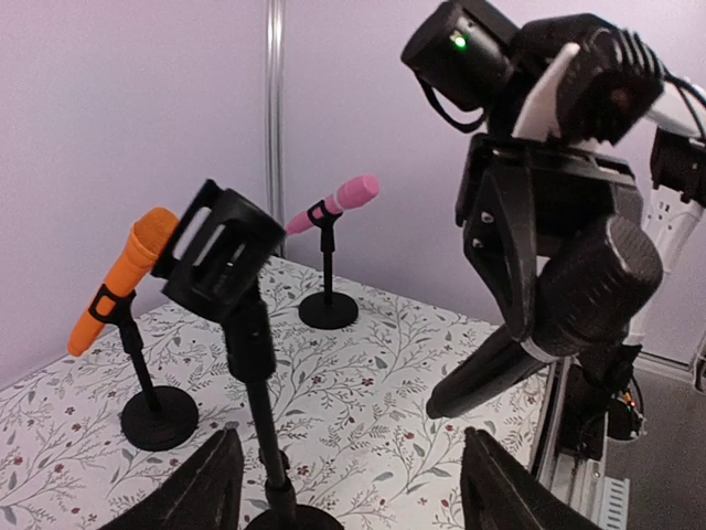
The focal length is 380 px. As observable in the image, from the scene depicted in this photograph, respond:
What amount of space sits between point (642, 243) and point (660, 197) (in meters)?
0.340

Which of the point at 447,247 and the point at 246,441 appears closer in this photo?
the point at 246,441

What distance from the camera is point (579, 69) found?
4.62 inches

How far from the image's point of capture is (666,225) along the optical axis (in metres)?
0.326

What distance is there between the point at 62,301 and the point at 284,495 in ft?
1.819

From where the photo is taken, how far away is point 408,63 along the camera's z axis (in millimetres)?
222

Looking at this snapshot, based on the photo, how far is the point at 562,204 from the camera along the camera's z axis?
0.573 ft

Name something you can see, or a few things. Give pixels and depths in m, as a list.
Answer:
- bright pink microphone (335, 202): 0.583 m
- empty clip (220, 251): 0.134 m

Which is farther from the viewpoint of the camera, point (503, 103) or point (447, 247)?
point (447, 247)

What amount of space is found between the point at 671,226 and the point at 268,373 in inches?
17.49

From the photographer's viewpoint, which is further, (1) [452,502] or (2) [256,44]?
(2) [256,44]

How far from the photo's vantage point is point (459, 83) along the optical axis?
217 millimetres

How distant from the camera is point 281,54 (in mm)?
789

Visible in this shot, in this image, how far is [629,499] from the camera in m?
0.309

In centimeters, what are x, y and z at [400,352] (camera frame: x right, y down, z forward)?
(8.5, 15.3, 60.4)

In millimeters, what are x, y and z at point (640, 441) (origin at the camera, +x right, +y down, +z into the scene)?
(421, 262, 388)

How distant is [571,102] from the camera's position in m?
0.132

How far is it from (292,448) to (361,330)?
0.278 metres
